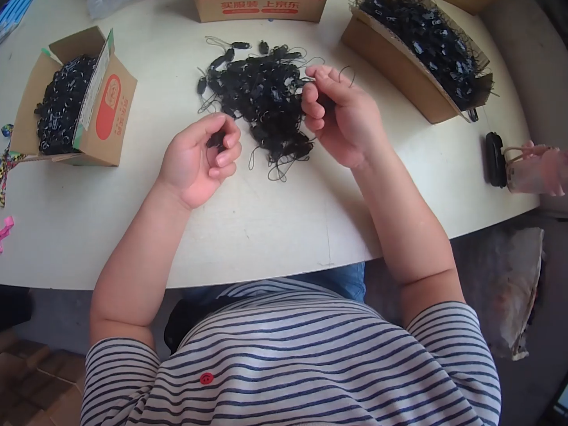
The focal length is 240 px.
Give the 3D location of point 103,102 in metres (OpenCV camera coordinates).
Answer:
(-0.217, -0.138, 0.209)

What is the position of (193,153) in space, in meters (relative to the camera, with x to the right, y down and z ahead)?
(-0.090, -0.060, 0.224)

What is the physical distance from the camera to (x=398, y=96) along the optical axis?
1.068 ft

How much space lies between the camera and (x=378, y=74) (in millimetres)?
319

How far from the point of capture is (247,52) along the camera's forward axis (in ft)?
1.000

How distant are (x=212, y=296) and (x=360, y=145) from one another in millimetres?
357

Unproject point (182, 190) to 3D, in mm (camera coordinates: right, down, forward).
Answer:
(-104, -23, 233)

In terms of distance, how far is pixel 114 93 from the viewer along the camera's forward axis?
230mm

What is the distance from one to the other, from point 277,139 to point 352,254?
0.186 meters

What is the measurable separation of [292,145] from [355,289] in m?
0.331

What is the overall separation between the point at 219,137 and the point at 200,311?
0.333 meters

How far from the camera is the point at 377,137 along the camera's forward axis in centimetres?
22.0

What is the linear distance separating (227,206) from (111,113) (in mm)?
207

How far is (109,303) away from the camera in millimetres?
218

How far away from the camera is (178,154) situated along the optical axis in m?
0.218

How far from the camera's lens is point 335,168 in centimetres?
32.0

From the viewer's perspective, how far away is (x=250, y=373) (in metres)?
0.184

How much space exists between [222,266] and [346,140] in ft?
0.710
